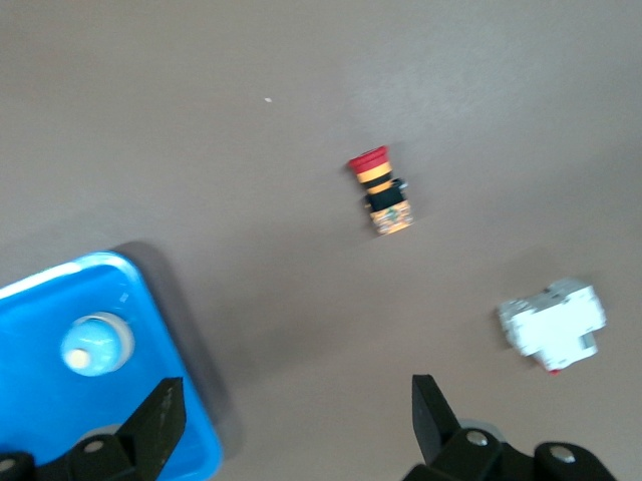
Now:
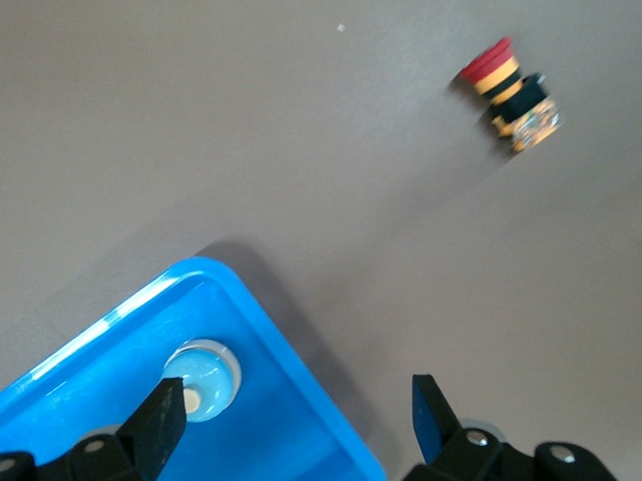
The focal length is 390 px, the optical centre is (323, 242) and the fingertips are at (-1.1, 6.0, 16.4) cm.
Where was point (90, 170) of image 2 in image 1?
[45, 159]
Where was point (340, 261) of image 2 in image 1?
[227, 280]
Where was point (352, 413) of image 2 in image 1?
[211, 399]
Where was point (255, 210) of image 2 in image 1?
[170, 224]
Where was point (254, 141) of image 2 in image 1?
[180, 171]
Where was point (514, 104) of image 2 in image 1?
[378, 199]
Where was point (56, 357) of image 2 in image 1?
out of view
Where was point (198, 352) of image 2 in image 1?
[100, 323]
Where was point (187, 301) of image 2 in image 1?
[100, 281]
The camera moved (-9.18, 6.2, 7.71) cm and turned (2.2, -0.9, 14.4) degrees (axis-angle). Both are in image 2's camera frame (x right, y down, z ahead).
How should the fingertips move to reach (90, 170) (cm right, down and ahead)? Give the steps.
Match in image 1: (45, 159)
Lens distortion: small
Corrected for the turn = (45, 159) rotated by (-2.2, 0.9, -14.4) degrees = (45, 245)
Shift in y = 245 - 170 = 75 px
Pixels from centre = 245 - 242 = 3 px
Depth = (focal length * move down - pixels from centre * move ahead) / shift = (390 * 6.2 - 3 * 7.71) / 75 = (2418 - 23.13) / 75 = 2394.87 / 75 = 31.9 cm
Right of the camera: about -19.2 cm
Down from the camera: about -5.9 cm
Offset = (right, down, depth) - fingertips = (-19.2, -5.9, 31.9) - (-1.1, 6.0, 16.4) = (-18.1, -11.9, 15.5) cm
Between the fingers? no
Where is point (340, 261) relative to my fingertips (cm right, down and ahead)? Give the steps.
Match in image 1: (227, 280)
Lens distortion: small
Corrected for the turn = (227, 280) rotated by (-2.2, 0.9, -14.4) degrees = (247, 317)
Shift in x = 247 - 340 = -93 px
Pixels from centre = 247 - 323 = -76 px
Depth = (focal length * move right - pixels from centre * move ahead) / shift = (390 * (-9.18) - (-76) * 7.71) / (-93) = (-3580.2 - (-585.96)) / (-93) = -2994.24 / (-93) = 32.2 cm
Right of the camera = (x - centre x) * depth / focal length = (340 - 323) * 32.2 / 390 = 1.4 cm
Down from the camera = (y - centre y) * depth / focal length = (261 - 242) * 32.2 / 390 = 1.6 cm
Offset = (right, down, depth) - fingertips = (1.4, 1.6, 32.2) - (-1.1, 6.0, 16.4) = (2.5, -4.4, 15.8) cm
Between the fingers? no
